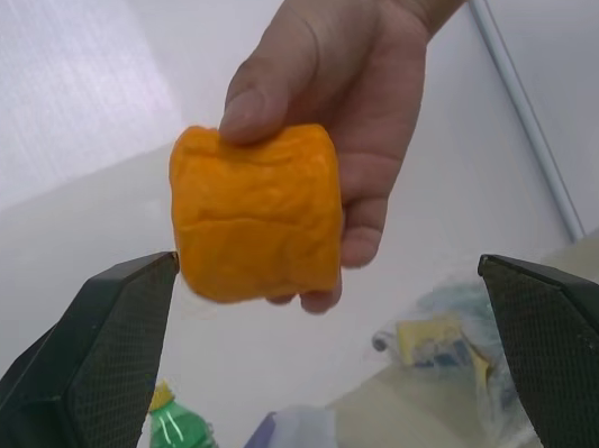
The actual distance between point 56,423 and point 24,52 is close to 0.710 meters.
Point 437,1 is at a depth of 0.208 meters.
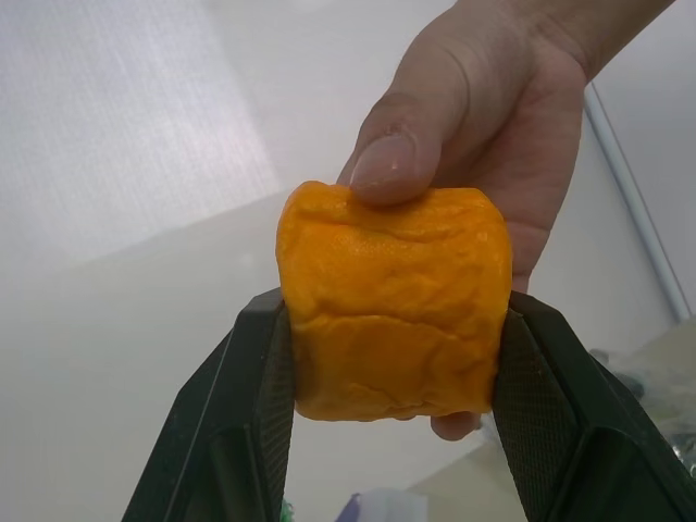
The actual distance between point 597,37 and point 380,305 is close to 0.149 meters.
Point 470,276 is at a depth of 0.085 meters.
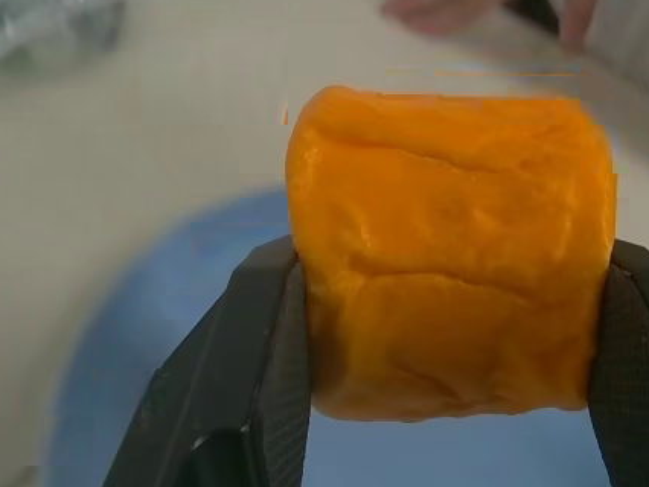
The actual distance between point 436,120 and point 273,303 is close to 0.036 meters.
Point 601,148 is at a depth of 0.083 meters.
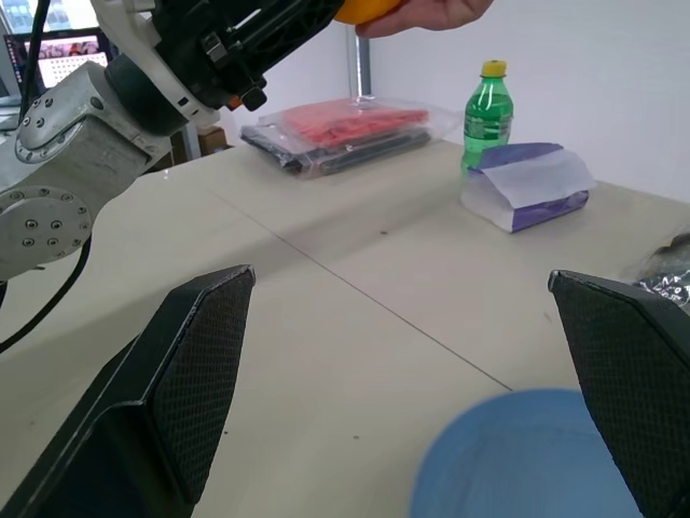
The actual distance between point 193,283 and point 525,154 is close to 0.535 meters.
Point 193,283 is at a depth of 0.085 meters.
